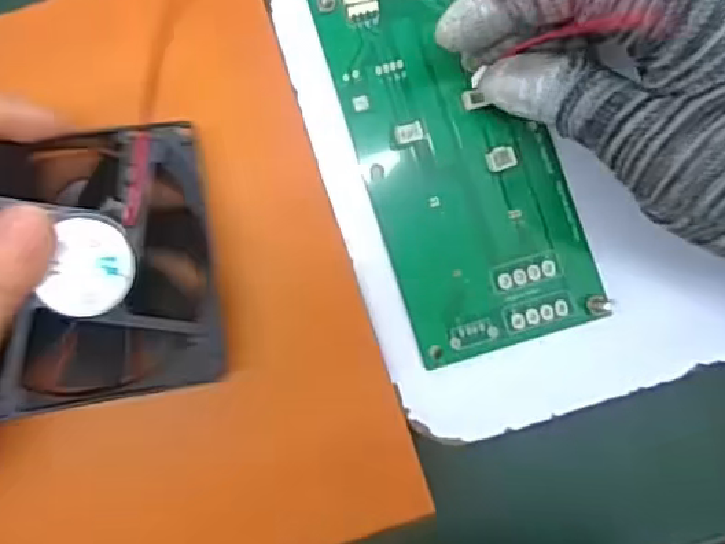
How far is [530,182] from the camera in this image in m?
0.282

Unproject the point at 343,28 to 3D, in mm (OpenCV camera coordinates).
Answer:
(-7, -86, 271)

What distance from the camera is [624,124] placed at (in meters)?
0.234

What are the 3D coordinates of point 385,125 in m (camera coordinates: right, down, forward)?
(0.007, -0.052, 0.276)

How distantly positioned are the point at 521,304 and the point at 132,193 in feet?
0.444

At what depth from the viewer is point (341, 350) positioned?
0.274 metres

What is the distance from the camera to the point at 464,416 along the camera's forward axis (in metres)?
0.285

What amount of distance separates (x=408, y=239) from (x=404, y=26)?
2.93 inches

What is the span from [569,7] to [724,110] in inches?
1.80

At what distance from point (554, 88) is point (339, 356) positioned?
109 mm

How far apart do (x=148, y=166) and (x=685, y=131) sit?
149 millimetres

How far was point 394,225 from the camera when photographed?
0.911 ft

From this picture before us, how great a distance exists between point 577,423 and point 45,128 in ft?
0.804

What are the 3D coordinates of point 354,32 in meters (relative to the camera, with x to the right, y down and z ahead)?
(-0.003, -0.085, 0.271)

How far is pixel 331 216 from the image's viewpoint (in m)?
0.275

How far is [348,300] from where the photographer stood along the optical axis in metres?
0.275

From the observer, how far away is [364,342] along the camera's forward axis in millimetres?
275

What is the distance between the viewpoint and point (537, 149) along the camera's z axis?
282 mm
